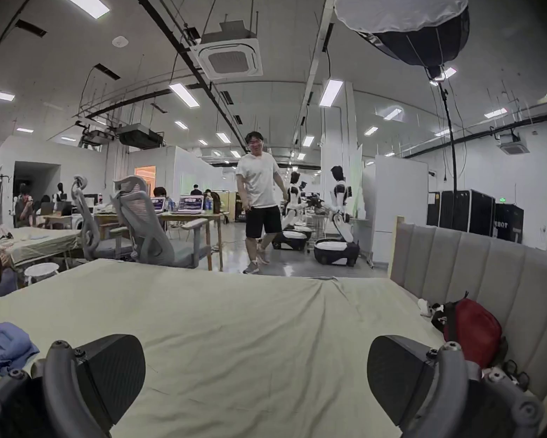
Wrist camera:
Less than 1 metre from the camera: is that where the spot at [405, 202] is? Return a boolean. False
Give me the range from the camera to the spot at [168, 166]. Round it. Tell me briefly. 6.5 metres, roughly.
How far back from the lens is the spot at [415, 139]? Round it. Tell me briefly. Roughly 6.6 metres.
